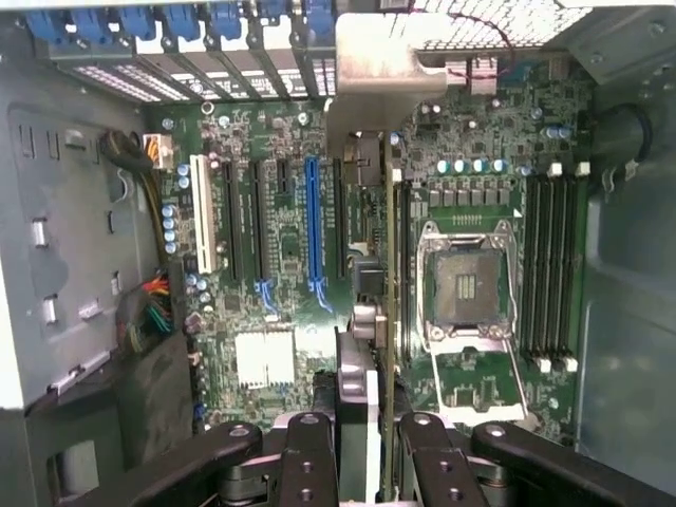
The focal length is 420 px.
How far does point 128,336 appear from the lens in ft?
0.846

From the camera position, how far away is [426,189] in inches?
12.18

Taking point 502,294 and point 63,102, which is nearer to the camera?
point 63,102

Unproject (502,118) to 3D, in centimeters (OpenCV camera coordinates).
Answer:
(12.0, -10.2, 30.2)

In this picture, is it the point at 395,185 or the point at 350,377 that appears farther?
the point at 395,185

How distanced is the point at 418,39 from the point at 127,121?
19.8 centimetres

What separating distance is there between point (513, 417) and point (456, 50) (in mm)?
247

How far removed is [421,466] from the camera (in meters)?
0.083

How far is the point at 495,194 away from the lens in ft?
1.008

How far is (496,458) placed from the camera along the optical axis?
0.309ft

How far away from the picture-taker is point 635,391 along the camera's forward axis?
0.264 meters

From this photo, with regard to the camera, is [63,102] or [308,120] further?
[308,120]

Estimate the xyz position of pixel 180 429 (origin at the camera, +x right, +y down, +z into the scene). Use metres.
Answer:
(-0.112, 0.122, 0.294)

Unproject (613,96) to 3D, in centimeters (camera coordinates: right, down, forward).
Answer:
(18.3, -10.7, 27.3)

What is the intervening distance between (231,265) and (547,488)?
0.859 feet

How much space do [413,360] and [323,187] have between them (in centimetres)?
15.2

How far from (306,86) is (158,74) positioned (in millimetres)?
88

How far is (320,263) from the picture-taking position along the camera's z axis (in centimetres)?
31.5

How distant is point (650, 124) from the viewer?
245mm

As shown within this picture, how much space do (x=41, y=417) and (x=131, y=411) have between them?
0.048 meters

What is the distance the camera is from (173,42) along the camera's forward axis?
0.638 feet

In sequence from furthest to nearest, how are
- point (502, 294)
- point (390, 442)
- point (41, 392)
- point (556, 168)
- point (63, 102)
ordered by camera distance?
point (502, 294)
point (556, 168)
point (63, 102)
point (41, 392)
point (390, 442)

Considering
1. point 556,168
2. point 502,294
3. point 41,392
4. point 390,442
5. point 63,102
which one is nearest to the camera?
point 390,442
